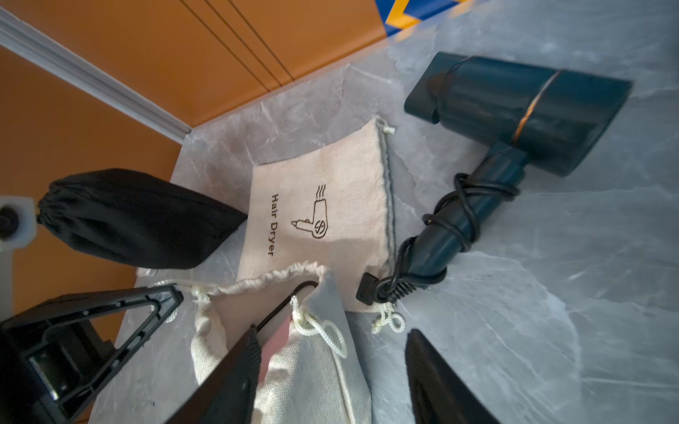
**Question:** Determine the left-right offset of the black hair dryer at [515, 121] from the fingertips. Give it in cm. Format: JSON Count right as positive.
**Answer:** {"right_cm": 14.0}

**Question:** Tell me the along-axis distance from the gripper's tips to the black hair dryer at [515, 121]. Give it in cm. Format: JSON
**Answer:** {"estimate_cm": 13.1}

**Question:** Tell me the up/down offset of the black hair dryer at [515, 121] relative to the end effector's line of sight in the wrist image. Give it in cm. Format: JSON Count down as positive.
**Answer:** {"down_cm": -6.1}

